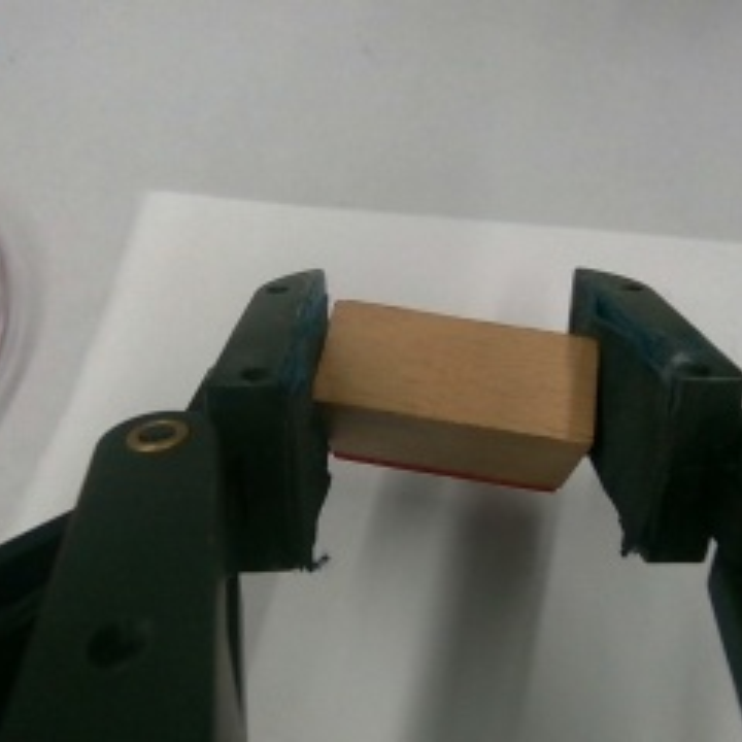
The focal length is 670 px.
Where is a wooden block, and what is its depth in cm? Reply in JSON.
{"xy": [452, 394], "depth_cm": 8.9}
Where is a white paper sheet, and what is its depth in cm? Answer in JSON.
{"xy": [474, 626], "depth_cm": 11.3}
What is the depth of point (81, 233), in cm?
14.6
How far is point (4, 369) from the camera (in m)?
0.14
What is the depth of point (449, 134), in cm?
14.9
